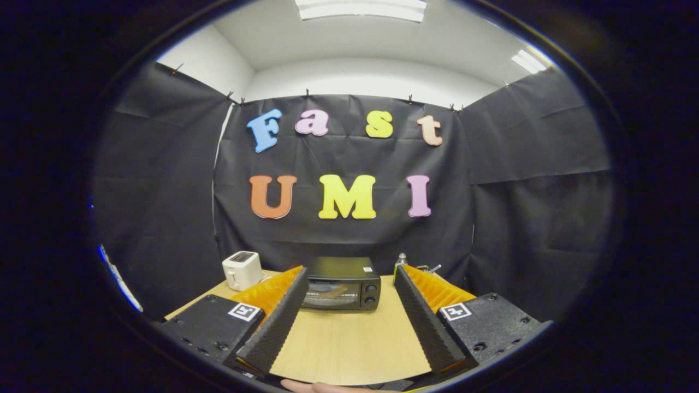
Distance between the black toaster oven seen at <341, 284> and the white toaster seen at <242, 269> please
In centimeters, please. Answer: 44.1 cm
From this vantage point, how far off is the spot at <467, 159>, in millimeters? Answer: 1122 mm
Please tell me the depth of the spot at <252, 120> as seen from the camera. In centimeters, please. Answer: 108.3 cm
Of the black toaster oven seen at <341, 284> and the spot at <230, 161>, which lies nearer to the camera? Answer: The black toaster oven seen at <341, 284>
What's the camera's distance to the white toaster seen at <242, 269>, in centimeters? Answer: 58.5 cm
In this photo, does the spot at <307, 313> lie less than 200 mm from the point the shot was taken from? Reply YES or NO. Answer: NO
